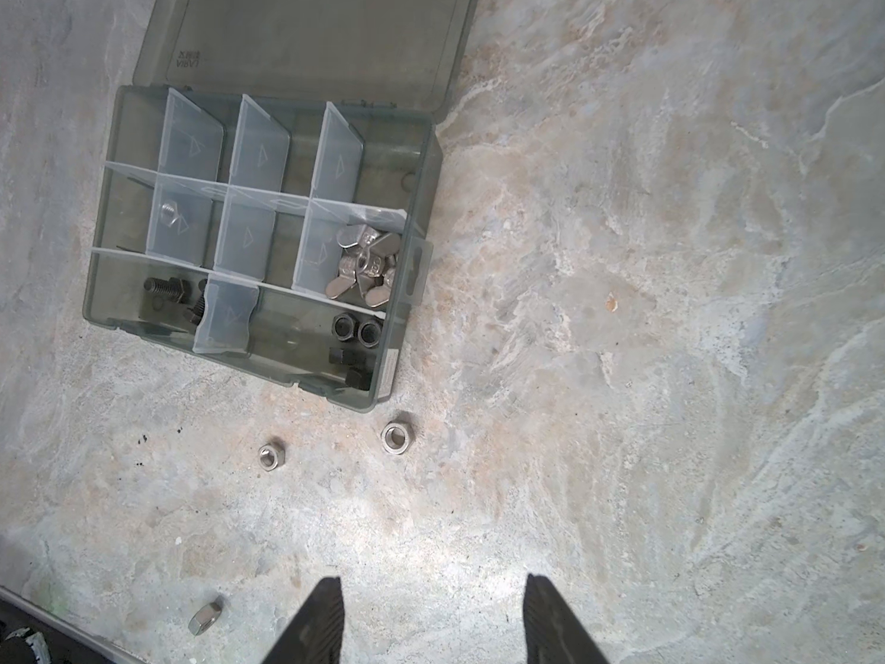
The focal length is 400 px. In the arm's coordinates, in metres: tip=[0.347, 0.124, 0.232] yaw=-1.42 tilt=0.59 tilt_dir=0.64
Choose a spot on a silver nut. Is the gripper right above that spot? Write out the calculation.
Silver nut: at (204, 618)
Going straight down, the gripper lands at: (512, 456)
Error right in the picture ≈ -0.279 m
Error up in the picture ≈ -0.147 m
Picture right, in the arm's axes = (cos(yaw), sin(yaw)) = (cos(-1.42), sin(-1.42)) = (0.150, -0.989)
Picture up, in the arm's axes = (-sin(yaw), cos(yaw)) = (0.989, 0.150)
Move = error right × picture right + error up × picture up = -0.279 × (0.150, -0.989) + (-0.147) × (0.989, 0.150) = (-0.187, 0.254) m
New position = tip + move = (0.347, 0.124) + (-0.187, 0.254) = (0.160, 0.378) m
Distance to move = √((-0.187)² + 0.254²) = 0.315 m
Lined up (within 0.02 m)? 0.315 ≥ 0.02, so no
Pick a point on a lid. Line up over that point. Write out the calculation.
Lid: at (318, 45)
Going straight down, the gripper lands at: (512, 456)
Error right in the picture ≈ -0.161 m
Error up in the picture ≈ 0.327 m
Picture right, in the arm's axes = (cos(yaw), sin(yaw)) = (cos(-1.42), sin(-1.42)) = (0.150, -0.989)
Picture up, in the arm's axes = (-sin(yaw), cos(yaw)) = (0.989, 0.150)
Move = error right × picture right + error up × picture up = -0.161 × (0.150, -0.989) + 0.327 × (0.989, 0.150) = (0.299, 0.208) m
New position = tip + move = (0.347, 0.124) + (0.299, 0.208) = (0.646, 0.332) m
Distance to move = √(0.299² + 0.208²) = 0.364 m
Lined up before the move (within 0.02 m)? 0.364 ≥ 0.02, so no
